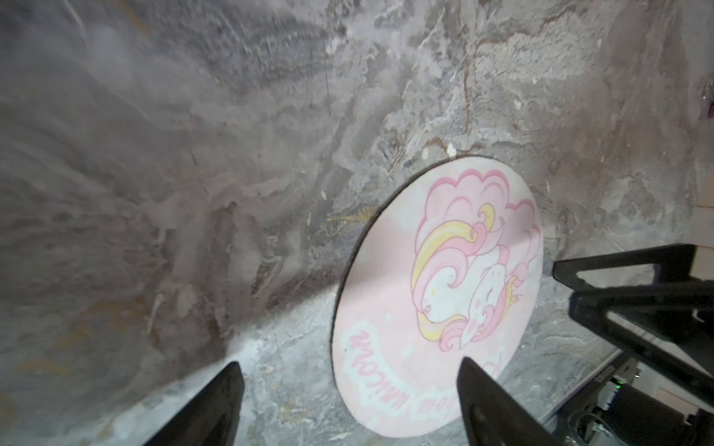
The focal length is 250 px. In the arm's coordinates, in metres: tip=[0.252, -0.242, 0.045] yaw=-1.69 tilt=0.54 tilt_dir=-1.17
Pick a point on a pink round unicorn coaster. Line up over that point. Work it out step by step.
Pink round unicorn coaster: pixel (440, 291)
Spot straight below the gripper: (323, 324)
Error right in the picture: about 0.076 m
Error up in the picture: about -0.001 m
Picture right, in the arm's axes = (cos(yaw), sin(yaw)) = (cos(-1.69), sin(-1.69)) = (-0.119, -0.993)
Picture up, in the arm's axes = (-sin(yaw), cos(yaw)) = (0.993, -0.119)
Move = error right * picture right + error up * picture up = 0.076 * (-0.119, -0.993) + (-0.001) * (0.993, -0.119) = (-0.010, -0.075) m
New position = tip + move = (0.252, -0.242) + (-0.010, -0.075) = (0.242, -0.317) m
Distance to move = sqrt((-0.010)^2 + (-0.075)^2) = 0.076 m
Lined up before the move (within 0.02 m)? 0.076 >= 0.02, so no
